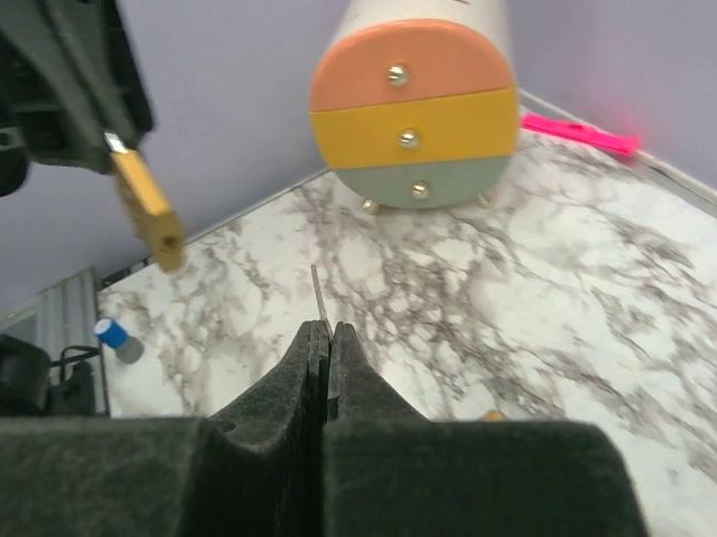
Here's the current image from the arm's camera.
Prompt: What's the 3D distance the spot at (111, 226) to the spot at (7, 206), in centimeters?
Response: Looks like 13.4 cm.

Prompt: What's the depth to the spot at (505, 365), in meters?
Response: The spot at (505, 365) sits about 0.484 m away.

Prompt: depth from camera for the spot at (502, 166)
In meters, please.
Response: Estimated at 0.559 m.

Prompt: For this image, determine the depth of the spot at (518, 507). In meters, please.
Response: Around 0.031 m.

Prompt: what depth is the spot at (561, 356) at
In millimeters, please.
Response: Estimated at 476 mm.

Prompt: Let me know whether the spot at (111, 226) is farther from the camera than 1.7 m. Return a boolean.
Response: False

